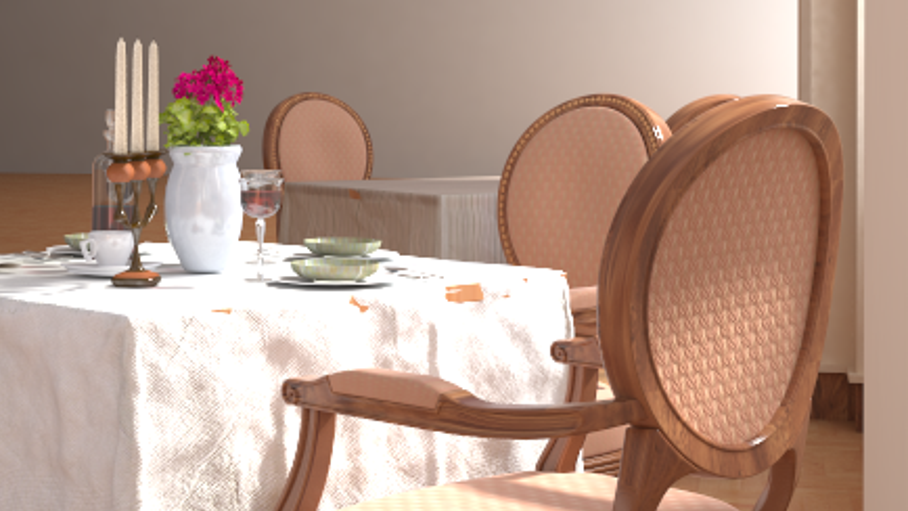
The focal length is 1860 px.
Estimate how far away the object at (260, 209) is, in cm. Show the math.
Edges: (261, 169), (261, 273)
Physical span ≈ 15.2 cm
Apparent span = 273 - 169 = 104 px
Distance = focal length * physical span / apparent span = 1860 * 15.2 / 104 = 271.8 cm
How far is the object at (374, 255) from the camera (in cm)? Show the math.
Edges: (284, 256), (401, 256)
Physical span ≈ 17.7 cm
Apparent span = 401 - 284 = 117 px
Distance = focal length * physical span / apparent span = 1860 * 17.7 / 117 = 281.4 cm
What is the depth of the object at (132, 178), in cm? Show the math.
Edges: (137, 40), (135, 287)
Physical span ≈ 32.1 cm
Apparent span = sqrt((137 - 135)^2 + (287 - 40)^2) = 247 px
Distance = focal length * physical span / apparent span = 1860 * 32.1 / 247 = 241.7 cm
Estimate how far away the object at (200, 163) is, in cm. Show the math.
Edges: (208, 58), (206, 273)
Physical span ≈ 30.0 cm
Apparent span = sqrt((208 - 206)^2 + (273 - 58)^2) = 215 px
Distance = focal length * physical span / apparent span = 1860 * 30.0 / 215 = 259.5 cm
